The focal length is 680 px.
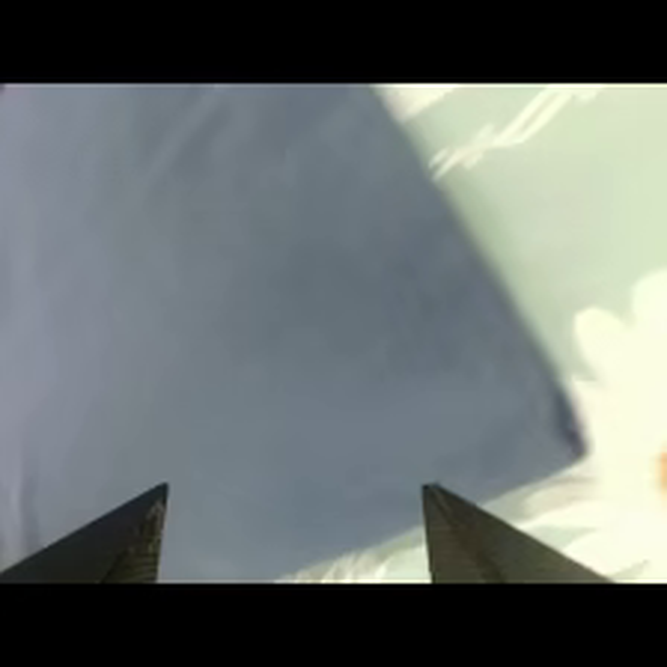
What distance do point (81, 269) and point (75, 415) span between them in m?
0.082

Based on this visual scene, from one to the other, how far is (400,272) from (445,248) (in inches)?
0.72

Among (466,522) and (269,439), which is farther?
(269,439)

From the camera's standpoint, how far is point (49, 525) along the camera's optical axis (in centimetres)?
40.6

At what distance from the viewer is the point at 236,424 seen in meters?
0.300

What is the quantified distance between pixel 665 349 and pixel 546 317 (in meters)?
0.034

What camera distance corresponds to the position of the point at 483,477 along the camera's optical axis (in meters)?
0.242

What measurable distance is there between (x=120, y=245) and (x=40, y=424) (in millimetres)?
131

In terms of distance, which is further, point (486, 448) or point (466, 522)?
point (486, 448)

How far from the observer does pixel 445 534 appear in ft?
0.576

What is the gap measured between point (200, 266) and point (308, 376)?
0.066 m

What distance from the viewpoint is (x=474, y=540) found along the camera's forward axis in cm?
15.6

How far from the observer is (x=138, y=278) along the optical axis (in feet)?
1.009

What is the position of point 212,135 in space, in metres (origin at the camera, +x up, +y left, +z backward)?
(0.091, 0.030, -0.265)

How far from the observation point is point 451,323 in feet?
0.764

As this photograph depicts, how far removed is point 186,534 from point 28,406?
4.81 inches

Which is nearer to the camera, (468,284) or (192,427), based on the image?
(468,284)

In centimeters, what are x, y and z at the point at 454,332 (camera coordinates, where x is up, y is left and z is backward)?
(1.3, -5.6, -23.3)

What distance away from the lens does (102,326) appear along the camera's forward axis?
1.083 feet

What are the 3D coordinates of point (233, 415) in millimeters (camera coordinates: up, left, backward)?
(-20, 25, -300)

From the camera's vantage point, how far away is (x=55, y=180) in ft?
1.050
